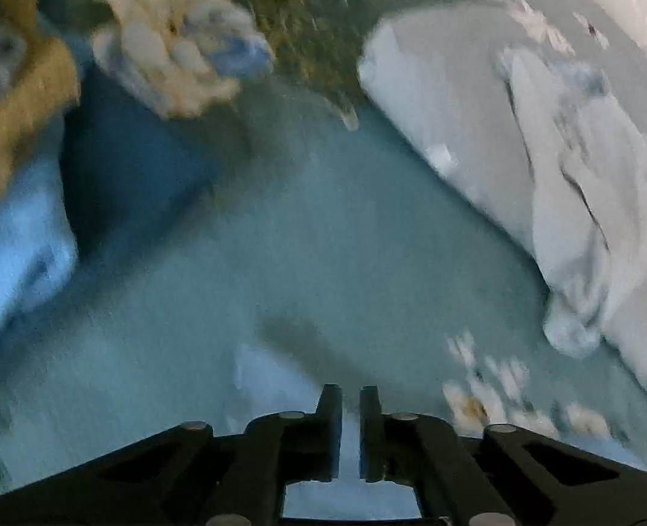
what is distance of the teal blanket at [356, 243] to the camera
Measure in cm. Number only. 33.8
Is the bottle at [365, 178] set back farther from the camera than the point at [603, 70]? no bottle in this image
